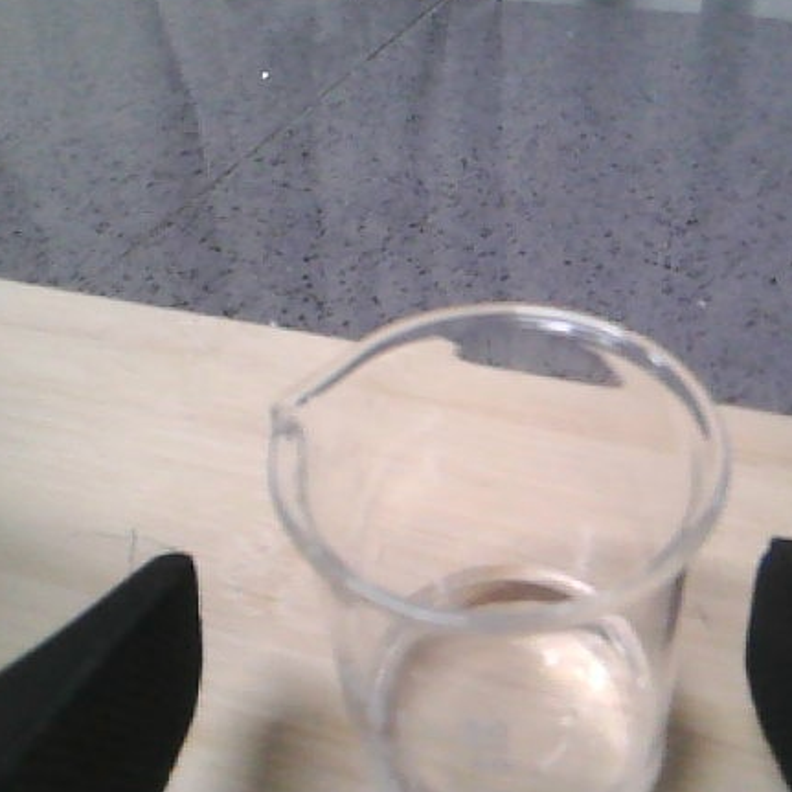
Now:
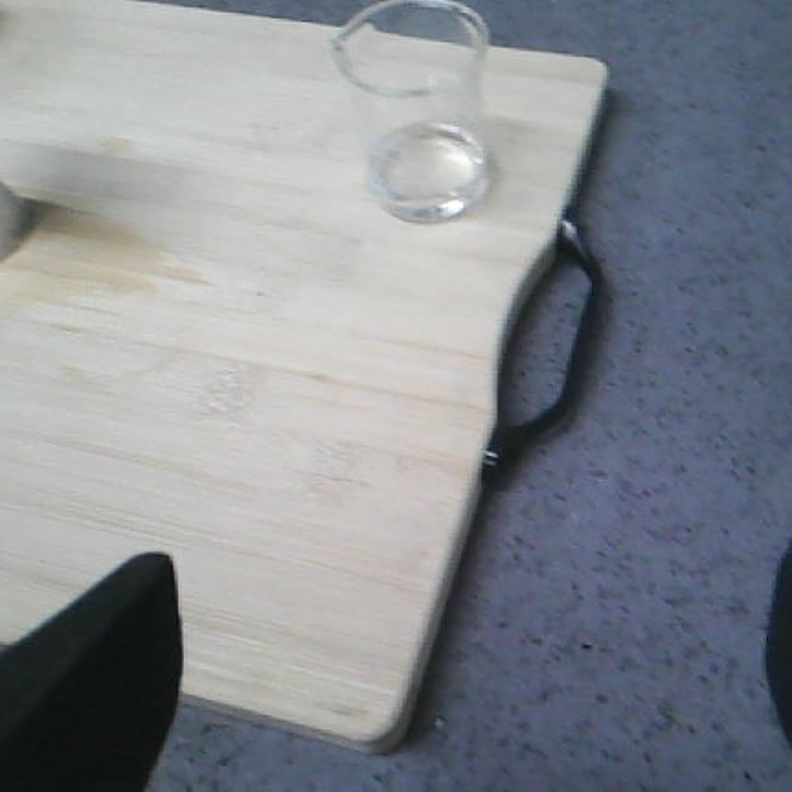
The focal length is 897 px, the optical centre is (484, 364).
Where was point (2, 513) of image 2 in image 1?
out of view
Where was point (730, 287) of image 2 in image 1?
out of view
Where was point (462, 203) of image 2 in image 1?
out of view
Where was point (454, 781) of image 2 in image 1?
out of view
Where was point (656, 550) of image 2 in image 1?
out of view
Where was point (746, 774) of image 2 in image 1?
out of view
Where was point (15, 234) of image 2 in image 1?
out of view
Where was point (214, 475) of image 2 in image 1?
out of view
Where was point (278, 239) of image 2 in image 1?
out of view
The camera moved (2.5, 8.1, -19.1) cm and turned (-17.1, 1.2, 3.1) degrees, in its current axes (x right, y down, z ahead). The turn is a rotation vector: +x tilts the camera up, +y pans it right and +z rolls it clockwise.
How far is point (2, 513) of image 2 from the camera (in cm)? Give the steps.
Match in image 1: out of view, so can't triangulate
Estimated depth ≈ 26.3 cm
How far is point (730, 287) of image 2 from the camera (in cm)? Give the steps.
Match in image 1: out of view, so can't triangulate
Estimated depth ≈ 32.1 cm
